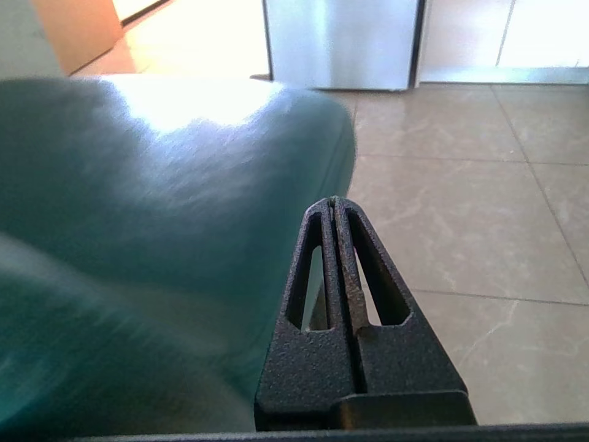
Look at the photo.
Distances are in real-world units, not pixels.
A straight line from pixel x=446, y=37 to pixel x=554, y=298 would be 1.21 metres long.
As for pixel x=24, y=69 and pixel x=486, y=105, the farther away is pixel x=486, y=105.
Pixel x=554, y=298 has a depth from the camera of 0.88 metres.
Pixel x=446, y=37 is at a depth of 1.63 metres.
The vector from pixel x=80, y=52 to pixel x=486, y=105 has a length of 2.13 metres.
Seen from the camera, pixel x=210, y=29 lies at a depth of 2.58 metres.
